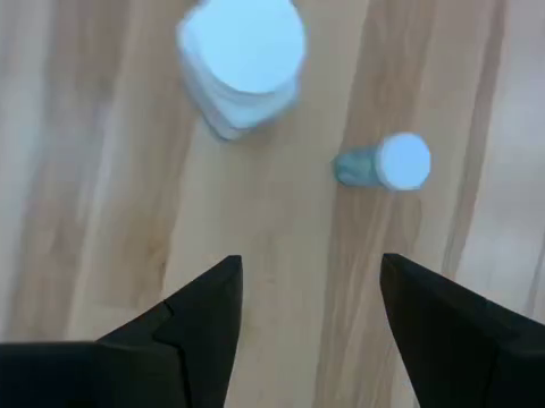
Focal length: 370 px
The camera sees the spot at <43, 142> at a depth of 0.19 m.
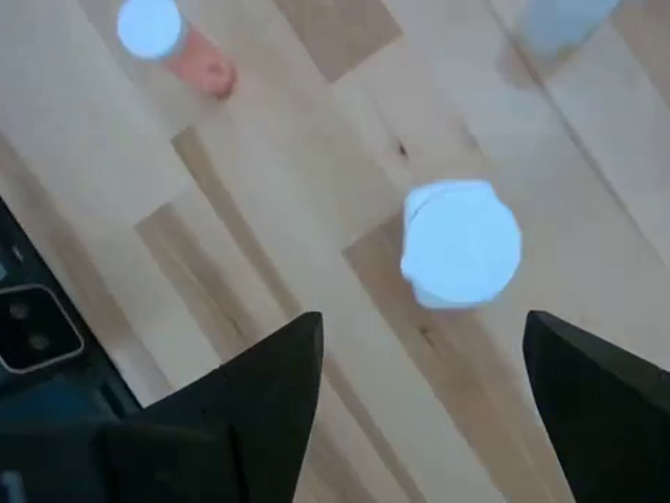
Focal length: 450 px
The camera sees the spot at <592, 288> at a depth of 0.23 m.
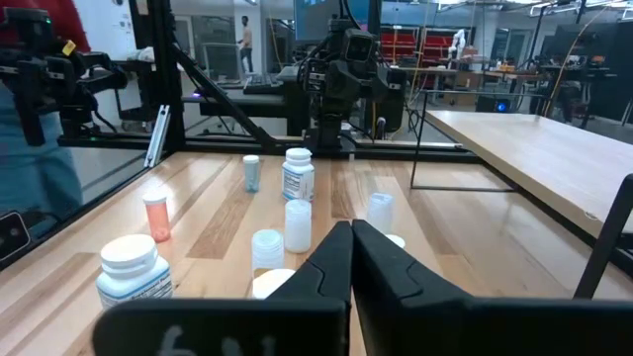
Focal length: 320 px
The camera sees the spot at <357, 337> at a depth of 0.29 m.
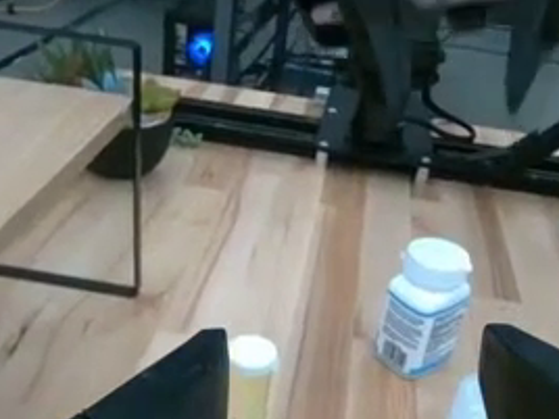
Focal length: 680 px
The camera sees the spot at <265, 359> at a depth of 0.35 m.
